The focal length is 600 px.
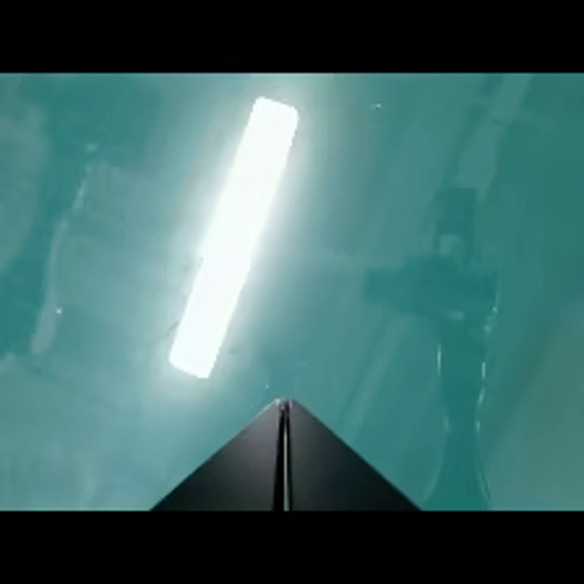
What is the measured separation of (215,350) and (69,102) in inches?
7.42

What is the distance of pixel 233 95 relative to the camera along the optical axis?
1.195 feet

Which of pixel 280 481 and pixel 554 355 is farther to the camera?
pixel 554 355

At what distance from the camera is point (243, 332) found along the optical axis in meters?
0.39

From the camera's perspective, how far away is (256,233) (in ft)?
1.23

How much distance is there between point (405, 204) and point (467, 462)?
0.16m

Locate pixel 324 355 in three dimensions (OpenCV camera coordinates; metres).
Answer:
(0.045, 0.020, 0.376)

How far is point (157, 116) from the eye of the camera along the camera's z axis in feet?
1.24

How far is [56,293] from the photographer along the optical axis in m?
0.42

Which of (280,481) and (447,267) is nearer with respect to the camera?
(280,481)

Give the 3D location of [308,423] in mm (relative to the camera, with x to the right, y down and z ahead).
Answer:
(14, 24, 147)

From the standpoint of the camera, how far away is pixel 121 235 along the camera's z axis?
0.40 meters

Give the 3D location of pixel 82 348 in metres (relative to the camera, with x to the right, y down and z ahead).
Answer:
(-0.120, 0.017, 0.420)

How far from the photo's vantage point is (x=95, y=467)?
43.3 cm

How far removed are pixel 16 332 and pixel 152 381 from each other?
10.9 centimetres

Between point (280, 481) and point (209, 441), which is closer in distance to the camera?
point (280, 481)

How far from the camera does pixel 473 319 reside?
0.35 metres

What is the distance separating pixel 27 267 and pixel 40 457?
0.14 metres

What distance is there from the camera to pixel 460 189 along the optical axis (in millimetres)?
339

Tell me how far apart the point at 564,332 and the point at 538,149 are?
102 mm

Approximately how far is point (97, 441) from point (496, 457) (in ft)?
0.88
